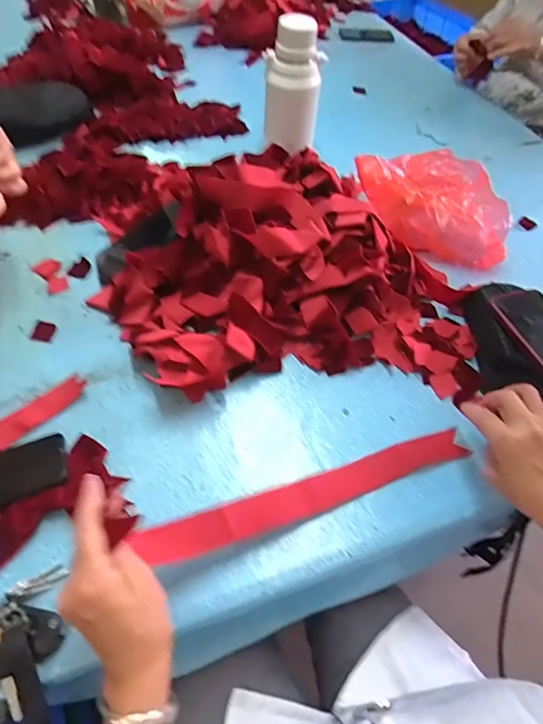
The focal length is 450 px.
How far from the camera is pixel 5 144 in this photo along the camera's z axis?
22.56 inches

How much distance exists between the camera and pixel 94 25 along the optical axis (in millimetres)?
1095

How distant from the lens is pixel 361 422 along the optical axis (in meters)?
0.572

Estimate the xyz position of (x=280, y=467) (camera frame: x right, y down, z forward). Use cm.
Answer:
(1.1, 12.7, 53.3)

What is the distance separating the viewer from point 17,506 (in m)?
0.472

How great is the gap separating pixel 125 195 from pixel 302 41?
1.306 ft

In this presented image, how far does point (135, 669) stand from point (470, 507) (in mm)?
384

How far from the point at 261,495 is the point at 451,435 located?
260 mm

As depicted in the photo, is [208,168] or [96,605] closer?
[96,605]

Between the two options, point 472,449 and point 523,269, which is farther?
point 523,269

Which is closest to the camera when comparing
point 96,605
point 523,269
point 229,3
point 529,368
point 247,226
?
point 96,605

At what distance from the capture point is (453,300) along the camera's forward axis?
67.5 cm

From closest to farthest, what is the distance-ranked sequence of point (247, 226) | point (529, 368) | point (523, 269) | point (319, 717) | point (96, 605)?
point (96, 605) → point (319, 717) → point (529, 368) → point (247, 226) → point (523, 269)

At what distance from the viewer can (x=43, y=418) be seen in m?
0.544

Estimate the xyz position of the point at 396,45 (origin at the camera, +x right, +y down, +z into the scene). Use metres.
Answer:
(0.357, -0.902, 1.271)

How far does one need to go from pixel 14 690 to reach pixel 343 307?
548 millimetres

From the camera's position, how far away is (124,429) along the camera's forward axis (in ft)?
1.804

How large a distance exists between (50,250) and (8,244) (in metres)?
0.076

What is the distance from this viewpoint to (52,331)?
631 mm

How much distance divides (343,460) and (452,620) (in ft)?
1.490

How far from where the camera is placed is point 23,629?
1.318ft

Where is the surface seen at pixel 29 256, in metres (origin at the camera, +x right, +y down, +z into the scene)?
(-0.390, -0.171, 0.720)
